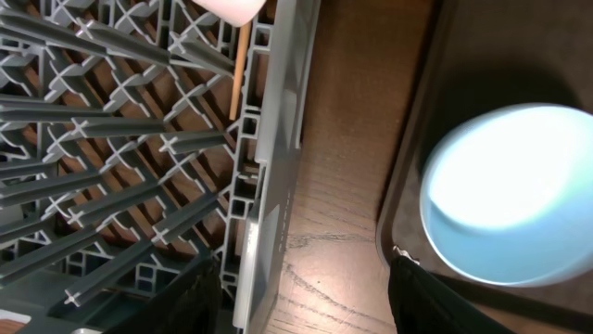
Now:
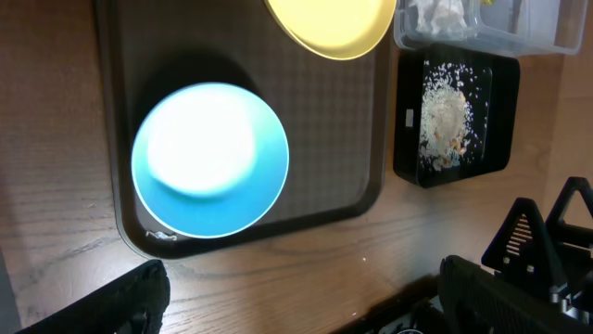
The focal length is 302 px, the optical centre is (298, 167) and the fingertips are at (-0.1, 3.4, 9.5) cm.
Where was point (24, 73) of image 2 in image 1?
[356, 77]
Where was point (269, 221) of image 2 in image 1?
[530, 296]
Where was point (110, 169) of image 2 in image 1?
[389, 174]
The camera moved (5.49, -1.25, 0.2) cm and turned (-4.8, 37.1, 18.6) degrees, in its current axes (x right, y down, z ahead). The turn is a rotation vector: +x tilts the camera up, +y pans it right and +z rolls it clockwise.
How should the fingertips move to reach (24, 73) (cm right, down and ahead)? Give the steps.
In image 1: (356, 77)
Lens distortion: small
Without the rotation = (356, 77) rotated by (4.8, -37.1, -18.6) degrees = (107, 54)
Parallax in x = 107 − 24 = 83 px
Pixels from centre = 107 − 298 = -191 px
Depth = (focal length × move right − pixels from centre × move ahead) / parallax = (302 × 5.49 − (-191) × 0.2) / 83 = (1657.98 − (-38.2)) / 83 = 1696.18 / 83 = 20.4 cm
Right of the camera ≈ -18.8 cm
Down from the camera ≈ -6.5 cm
Offset = (right, down, depth) − fingertips = (-18.8, -6.5, 20.4) − (-0.1, 3.4, 9.5) = (-18.7, -9.9, 10.9) cm
Between the fingers? no
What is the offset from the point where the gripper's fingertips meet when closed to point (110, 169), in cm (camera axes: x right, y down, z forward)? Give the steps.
In image 1: (389, 174)
Lens distortion: small
Without the rotation = (389, 174) rotated by (4.8, -37.1, -18.6) degrees = (183, 151)
Parallax in x = 183 − 110 = 73 px
Pixels from centre = 183 − 298 = -115 px
Depth = (focal length × move right − pixels from centre × move ahead) / parallax = (302 × 5.49 − (-115) × 0.2) / 73 = (1657.98 − (-23)) / 73 = 1680.98 / 73 = 23.0 cm
Right of the camera ≈ -14.5 cm
Down from the camera ≈ 0.1 cm
Offset = (right, down, depth) − fingertips = (-14.5, 0.1, 23.0) − (-0.1, 3.4, 9.5) = (-14.4, -3.3, 13.5) cm
Between the fingers? no
